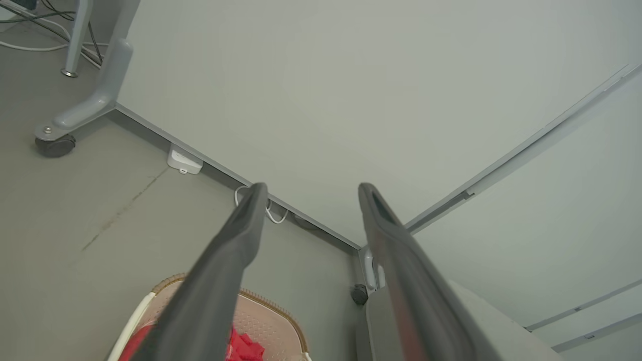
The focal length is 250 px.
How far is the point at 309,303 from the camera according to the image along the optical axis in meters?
0.717

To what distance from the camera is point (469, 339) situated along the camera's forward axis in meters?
0.047

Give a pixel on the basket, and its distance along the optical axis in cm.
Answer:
(273, 308), 46.1 cm

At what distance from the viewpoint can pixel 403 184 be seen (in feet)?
2.562

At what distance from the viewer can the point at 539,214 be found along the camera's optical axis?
0.851 m

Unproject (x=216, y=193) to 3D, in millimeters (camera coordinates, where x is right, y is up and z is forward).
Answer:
(-322, -67, 760)

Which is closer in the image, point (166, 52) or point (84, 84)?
point (166, 52)

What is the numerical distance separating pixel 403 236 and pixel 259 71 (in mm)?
604

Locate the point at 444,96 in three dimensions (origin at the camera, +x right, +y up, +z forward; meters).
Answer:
(0.317, 0.194, 0.622)

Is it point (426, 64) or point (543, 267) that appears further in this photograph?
point (543, 267)

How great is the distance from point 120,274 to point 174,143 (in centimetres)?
36.7

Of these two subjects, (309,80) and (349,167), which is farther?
(349,167)

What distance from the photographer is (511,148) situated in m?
0.707

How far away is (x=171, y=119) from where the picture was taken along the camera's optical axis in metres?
0.656

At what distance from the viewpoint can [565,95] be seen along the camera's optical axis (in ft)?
2.008

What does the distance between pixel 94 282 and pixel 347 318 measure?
26.32 inches

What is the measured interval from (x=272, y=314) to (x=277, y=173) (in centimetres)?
39.7

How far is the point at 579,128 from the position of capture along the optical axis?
0.657 m
